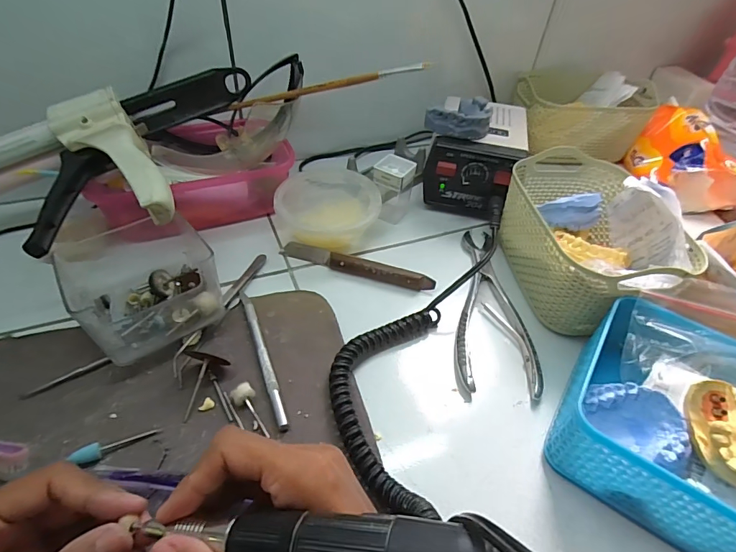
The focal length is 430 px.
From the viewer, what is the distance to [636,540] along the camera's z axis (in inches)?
10.40

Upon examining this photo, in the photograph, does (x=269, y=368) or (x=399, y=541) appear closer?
(x=399, y=541)

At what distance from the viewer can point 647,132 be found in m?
0.566

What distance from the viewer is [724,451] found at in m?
0.243

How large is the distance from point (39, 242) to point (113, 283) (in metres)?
0.060

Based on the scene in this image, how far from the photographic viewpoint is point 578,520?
0.888ft

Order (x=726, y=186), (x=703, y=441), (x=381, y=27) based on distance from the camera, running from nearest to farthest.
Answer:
1. (x=703, y=441)
2. (x=726, y=186)
3. (x=381, y=27)

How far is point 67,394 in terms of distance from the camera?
0.302m

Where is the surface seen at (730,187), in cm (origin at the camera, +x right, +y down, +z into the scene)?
(42.1, -10.2, 49.5)

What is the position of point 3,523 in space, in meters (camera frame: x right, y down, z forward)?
(-0.165, 0.112, 0.193)

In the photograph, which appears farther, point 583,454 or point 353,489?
point 583,454

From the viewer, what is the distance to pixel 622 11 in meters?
0.818

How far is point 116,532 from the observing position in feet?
0.646

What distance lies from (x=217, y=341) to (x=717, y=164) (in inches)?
22.40

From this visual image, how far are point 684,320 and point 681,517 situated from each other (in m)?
0.130

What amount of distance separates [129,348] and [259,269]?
129 millimetres

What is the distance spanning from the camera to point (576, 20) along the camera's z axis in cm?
86.3

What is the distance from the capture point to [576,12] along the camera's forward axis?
85.6 centimetres

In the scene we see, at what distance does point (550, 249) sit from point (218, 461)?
0.913 feet

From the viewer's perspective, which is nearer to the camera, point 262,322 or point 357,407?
point 357,407

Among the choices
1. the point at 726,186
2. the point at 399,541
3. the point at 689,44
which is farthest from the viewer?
the point at 689,44

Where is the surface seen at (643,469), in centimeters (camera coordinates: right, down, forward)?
(15.4, 10.8, 23.9)
